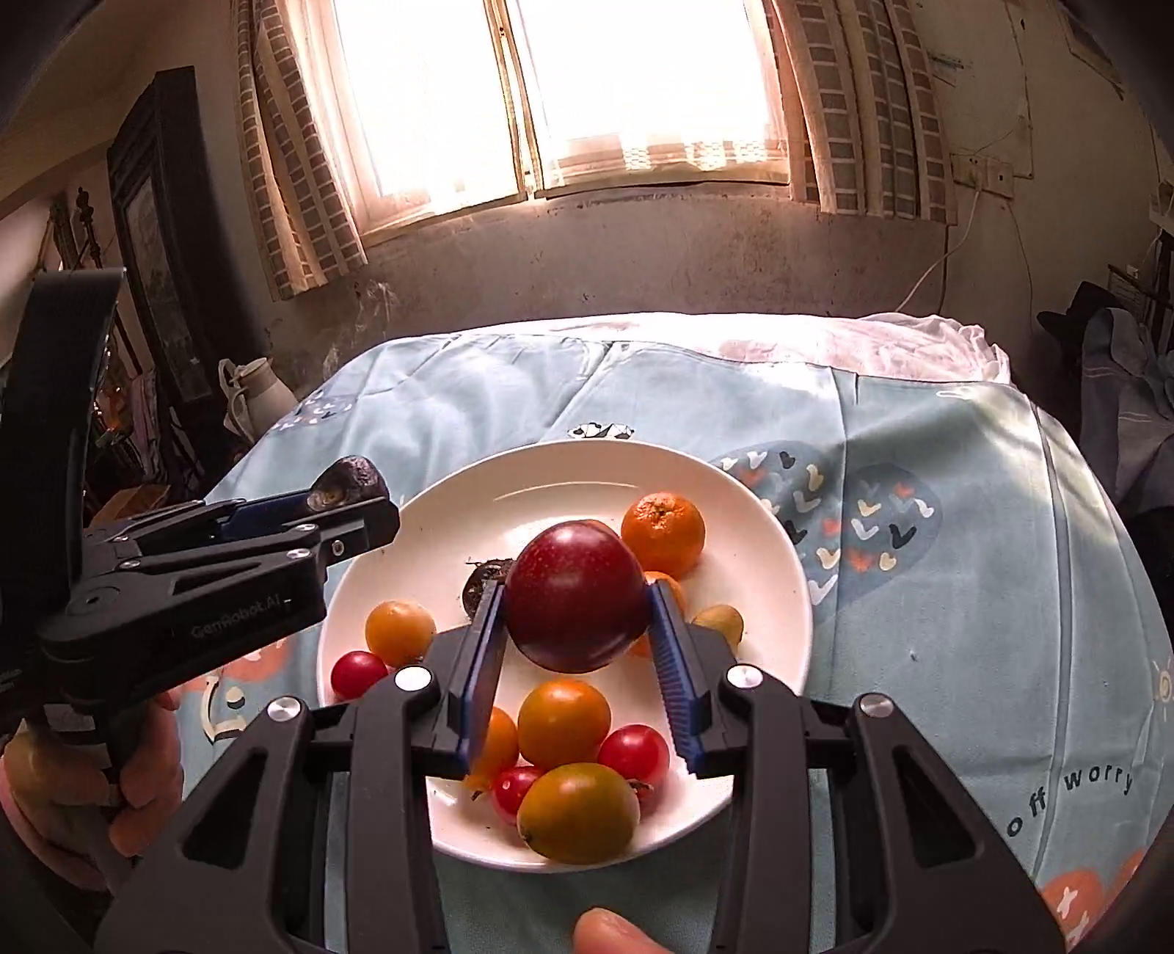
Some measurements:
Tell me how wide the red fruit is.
3.8 centimetres
